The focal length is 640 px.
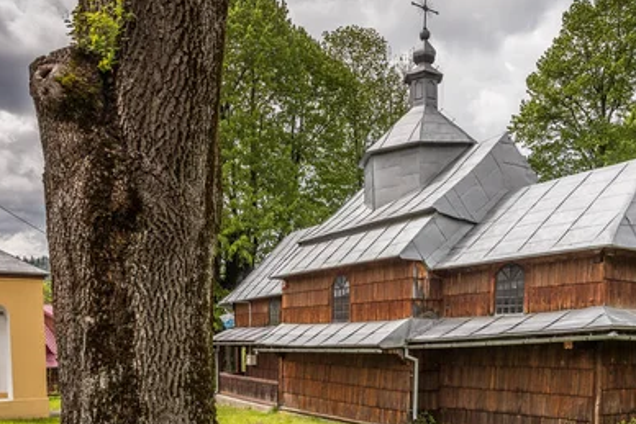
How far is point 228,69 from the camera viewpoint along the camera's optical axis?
88.5 feet

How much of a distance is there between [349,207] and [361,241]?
149 inches

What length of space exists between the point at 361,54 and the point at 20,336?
22885mm

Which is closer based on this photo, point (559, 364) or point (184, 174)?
point (184, 174)

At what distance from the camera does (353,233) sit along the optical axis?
1758 cm

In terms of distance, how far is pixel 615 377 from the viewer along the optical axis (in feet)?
36.0

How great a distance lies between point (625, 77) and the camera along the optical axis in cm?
2315

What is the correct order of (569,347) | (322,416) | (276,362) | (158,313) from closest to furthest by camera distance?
(158,313) < (569,347) < (322,416) < (276,362)

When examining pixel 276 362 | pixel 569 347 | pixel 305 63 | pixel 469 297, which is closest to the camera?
pixel 569 347

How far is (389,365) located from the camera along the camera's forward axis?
1437cm

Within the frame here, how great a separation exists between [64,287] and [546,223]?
1091cm

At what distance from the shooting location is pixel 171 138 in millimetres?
4424

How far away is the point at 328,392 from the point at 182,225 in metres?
12.8

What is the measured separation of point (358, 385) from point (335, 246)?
13.1 feet

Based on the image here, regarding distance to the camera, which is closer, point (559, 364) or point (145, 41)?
point (145, 41)

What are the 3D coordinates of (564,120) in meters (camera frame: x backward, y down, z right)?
(-24.59, -3.58, 9.61)

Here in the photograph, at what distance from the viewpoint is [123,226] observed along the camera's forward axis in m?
4.32

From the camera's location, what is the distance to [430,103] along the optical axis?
64.2 ft

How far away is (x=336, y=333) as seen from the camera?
15624mm

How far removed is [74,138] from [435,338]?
10000mm

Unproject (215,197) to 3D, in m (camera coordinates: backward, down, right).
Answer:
(-4.75, -0.11, -0.75)

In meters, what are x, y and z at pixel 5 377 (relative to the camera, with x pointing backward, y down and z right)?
(-14.83, 3.72, -7.00)
